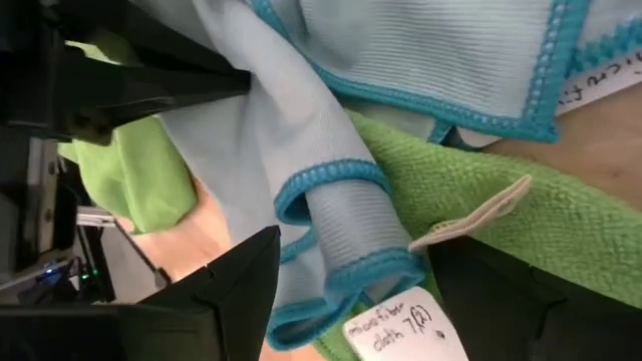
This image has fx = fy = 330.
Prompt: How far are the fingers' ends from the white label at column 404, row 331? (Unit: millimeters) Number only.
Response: 47

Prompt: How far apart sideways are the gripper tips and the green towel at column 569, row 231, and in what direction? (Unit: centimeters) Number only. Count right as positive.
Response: 6

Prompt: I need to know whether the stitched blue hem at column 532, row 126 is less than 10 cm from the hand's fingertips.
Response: Yep

